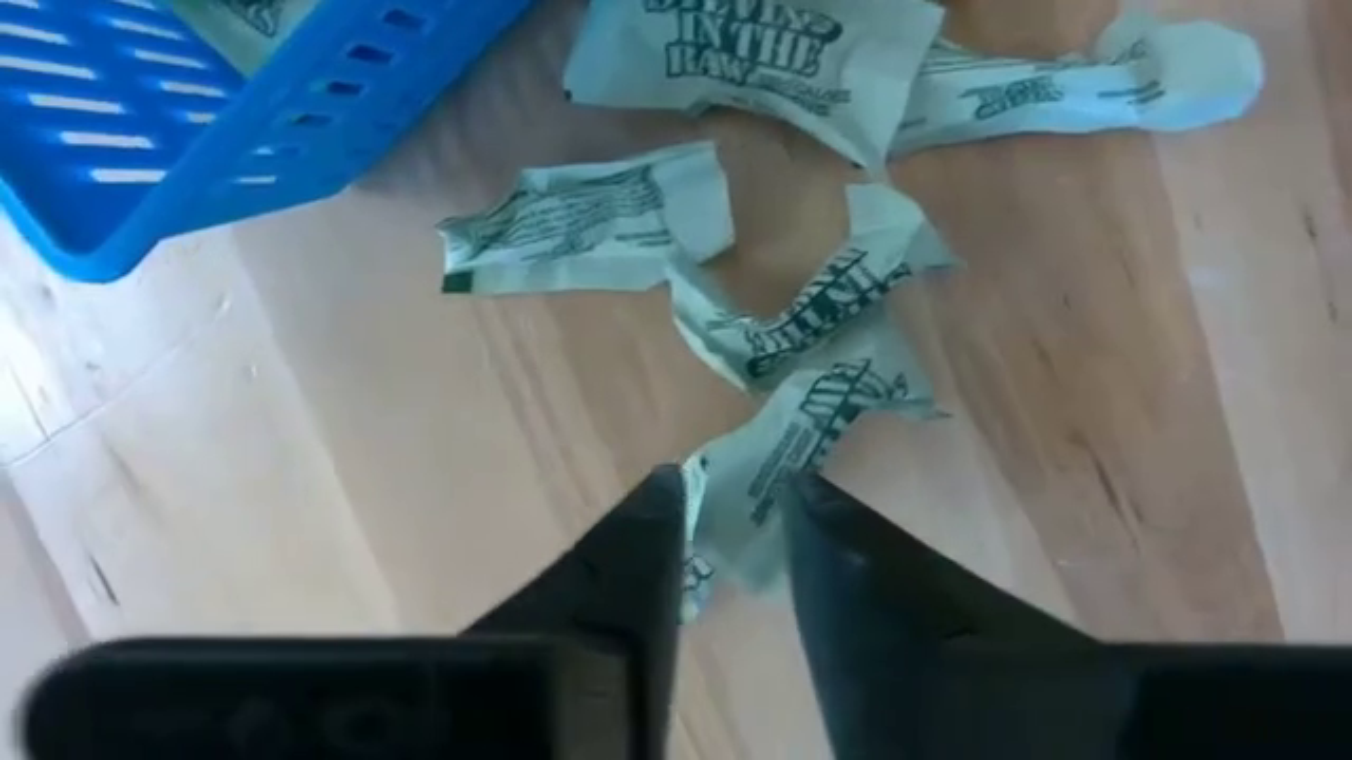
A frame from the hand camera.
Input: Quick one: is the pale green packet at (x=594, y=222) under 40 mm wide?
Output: Yep.
